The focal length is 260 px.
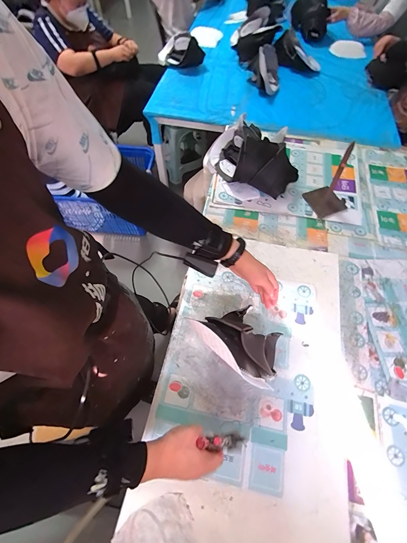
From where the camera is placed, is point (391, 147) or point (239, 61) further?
point (239, 61)

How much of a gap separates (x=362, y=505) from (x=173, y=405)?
0.446 meters

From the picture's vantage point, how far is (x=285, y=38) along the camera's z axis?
136.4cm

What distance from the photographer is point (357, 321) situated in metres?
0.726

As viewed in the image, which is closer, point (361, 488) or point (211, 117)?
point (361, 488)

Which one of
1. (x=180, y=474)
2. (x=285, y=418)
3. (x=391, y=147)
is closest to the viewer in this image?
(x=180, y=474)

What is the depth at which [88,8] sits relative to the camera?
1.476 meters

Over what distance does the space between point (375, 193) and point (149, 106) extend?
1090 mm

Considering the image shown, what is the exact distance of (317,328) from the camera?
2.357 ft

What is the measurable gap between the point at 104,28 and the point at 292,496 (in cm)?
240.0

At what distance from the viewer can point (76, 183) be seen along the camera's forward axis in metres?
0.375

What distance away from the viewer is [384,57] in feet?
3.980

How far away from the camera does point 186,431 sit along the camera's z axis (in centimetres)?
42.6

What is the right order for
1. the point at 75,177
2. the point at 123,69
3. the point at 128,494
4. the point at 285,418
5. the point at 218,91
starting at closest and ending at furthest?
the point at 75,177 → the point at 128,494 → the point at 285,418 → the point at 218,91 → the point at 123,69

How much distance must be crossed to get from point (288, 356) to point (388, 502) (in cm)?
33.5

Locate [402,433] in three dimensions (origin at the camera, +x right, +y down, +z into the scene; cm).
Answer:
(46.3, 37.7, 59.7)

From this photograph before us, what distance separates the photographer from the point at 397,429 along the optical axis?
23.64 inches

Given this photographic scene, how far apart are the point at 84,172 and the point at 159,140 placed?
1.160m

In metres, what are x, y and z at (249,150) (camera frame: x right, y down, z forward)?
(0.165, -0.436, 0.924)

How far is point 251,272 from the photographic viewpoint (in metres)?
0.533

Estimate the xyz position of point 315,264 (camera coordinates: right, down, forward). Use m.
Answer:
(0.355, -0.021, 0.812)

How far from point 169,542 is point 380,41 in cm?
201.0

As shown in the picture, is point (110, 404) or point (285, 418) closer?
point (110, 404)
